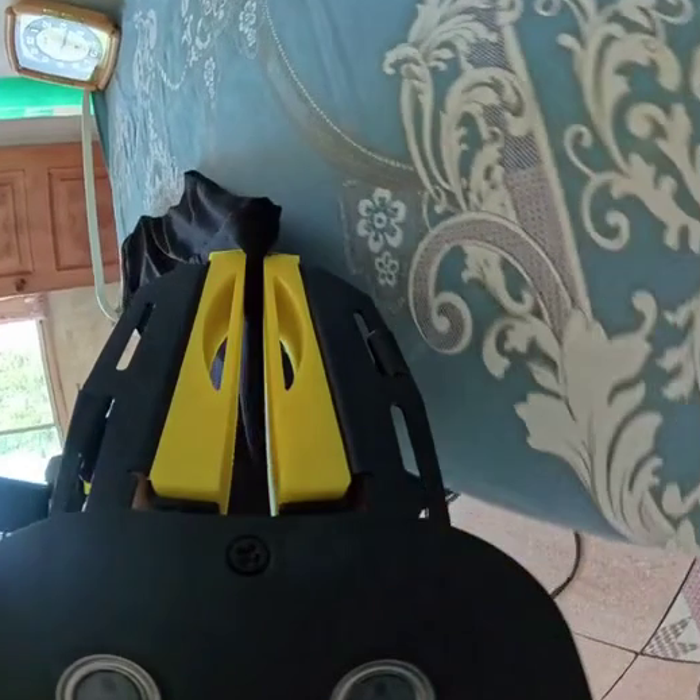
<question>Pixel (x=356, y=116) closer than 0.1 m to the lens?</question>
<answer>Nope</answer>
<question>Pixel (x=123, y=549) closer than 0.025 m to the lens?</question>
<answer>Nope</answer>
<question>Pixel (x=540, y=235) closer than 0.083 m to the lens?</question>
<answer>Nope</answer>
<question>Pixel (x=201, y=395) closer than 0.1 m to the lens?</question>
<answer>Yep</answer>
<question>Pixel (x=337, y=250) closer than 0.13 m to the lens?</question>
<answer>Nope</answer>
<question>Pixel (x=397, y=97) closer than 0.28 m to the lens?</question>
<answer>Yep</answer>
